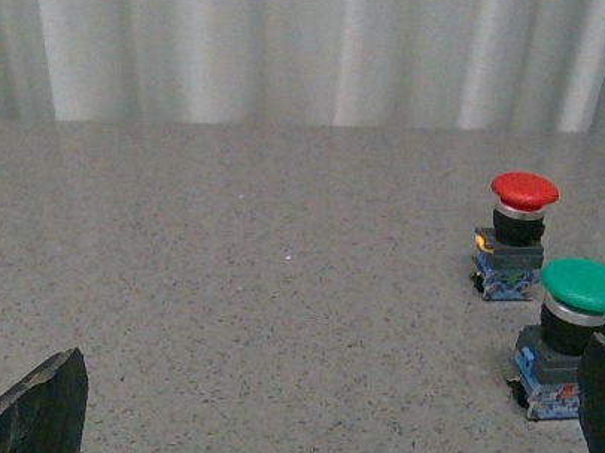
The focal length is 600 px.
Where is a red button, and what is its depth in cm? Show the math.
Pixel: (522, 191)
Edge pixels: (493, 191), (558, 191)
Span in pixels = 558 - 493 = 65 px
True span ~ 3.7 cm
Distance from the camera = focal length * true span / span in pixels = 600 * 3.7 / 65 = 34.2 cm
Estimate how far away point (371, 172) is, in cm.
56.1
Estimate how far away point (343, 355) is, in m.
0.333
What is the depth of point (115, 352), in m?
0.333
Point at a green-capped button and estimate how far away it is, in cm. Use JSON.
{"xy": [584, 285], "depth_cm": 26.3}
